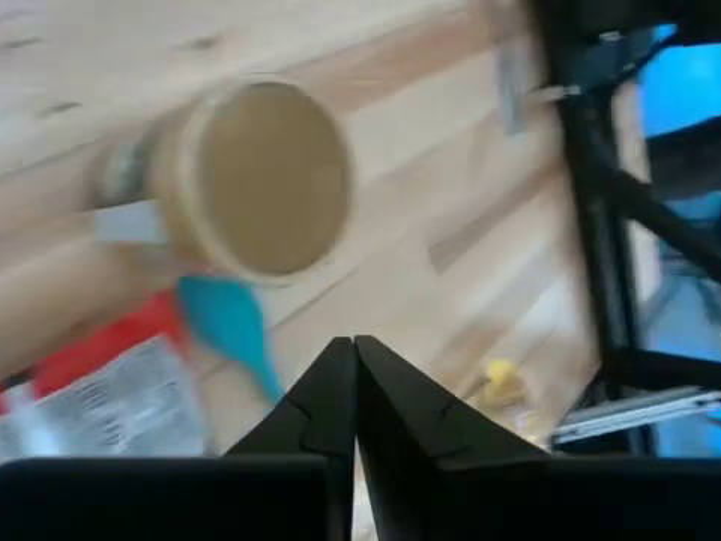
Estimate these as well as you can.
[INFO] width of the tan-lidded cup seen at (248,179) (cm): 6.0
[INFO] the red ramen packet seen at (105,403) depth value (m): 0.185
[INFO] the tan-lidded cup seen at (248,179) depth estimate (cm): 13.2
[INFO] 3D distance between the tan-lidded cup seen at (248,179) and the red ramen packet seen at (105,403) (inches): 4.4
